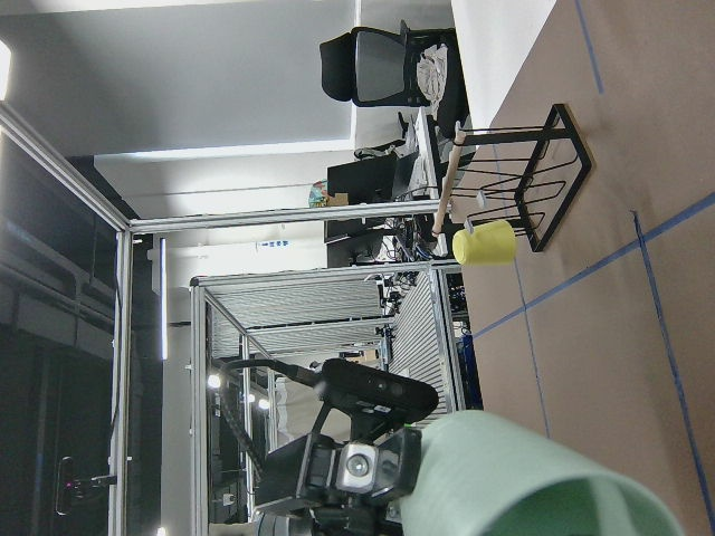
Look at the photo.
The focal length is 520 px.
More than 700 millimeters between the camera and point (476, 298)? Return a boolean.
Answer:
true
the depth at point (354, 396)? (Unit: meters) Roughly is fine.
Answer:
Its depth is about 0.37 meters.
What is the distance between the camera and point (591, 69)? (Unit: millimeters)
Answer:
It's roughly 699 millimeters from the lens.
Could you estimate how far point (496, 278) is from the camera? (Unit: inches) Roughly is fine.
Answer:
Roughly 46 inches from the viewpoint.
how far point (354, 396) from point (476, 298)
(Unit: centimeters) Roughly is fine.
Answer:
It comes to 102 centimeters.
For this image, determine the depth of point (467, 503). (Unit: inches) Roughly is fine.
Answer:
I'd say 7 inches.
